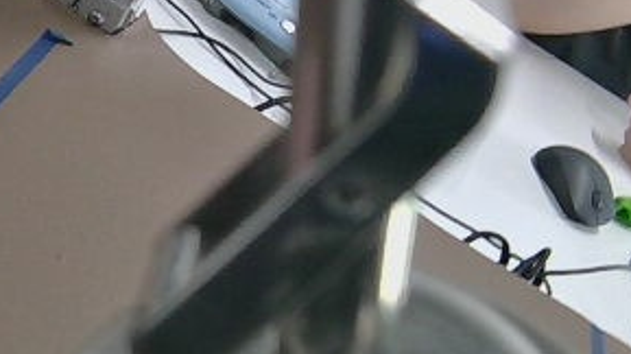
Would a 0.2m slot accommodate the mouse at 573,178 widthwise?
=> Yes
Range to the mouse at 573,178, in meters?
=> 1.016m
